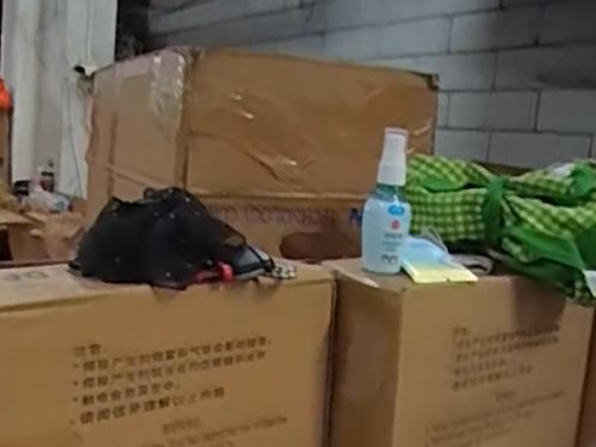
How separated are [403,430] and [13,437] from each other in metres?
0.296

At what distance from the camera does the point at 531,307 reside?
67.0 centimetres

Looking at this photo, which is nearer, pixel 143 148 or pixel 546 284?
pixel 546 284

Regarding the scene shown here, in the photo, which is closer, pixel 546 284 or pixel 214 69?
pixel 546 284

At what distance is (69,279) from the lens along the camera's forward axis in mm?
537

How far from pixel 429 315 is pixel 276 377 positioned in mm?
132

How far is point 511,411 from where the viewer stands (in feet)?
2.242

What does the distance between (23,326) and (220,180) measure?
1.290ft

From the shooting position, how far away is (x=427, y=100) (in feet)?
2.934

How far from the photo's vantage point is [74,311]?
46.8 cm

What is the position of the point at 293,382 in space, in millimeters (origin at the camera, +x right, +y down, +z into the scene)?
(-4, 129, 600)

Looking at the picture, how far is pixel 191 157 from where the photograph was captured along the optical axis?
0.787m

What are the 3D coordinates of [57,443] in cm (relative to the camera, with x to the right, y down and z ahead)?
(-15.6, 14.3, 47.6)

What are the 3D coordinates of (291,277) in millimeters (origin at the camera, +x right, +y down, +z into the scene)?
(-5, 42, 575)

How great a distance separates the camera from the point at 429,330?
59.3 cm

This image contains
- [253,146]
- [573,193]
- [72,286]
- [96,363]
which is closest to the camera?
[96,363]

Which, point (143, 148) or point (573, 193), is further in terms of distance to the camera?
point (143, 148)

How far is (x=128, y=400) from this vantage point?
19.86 inches

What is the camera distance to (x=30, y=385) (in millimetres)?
458

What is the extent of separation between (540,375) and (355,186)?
32.1cm

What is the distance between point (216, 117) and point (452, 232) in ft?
0.899

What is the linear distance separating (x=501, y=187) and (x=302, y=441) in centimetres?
29.5

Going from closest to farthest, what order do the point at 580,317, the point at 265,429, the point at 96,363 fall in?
the point at 96,363 → the point at 265,429 → the point at 580,317
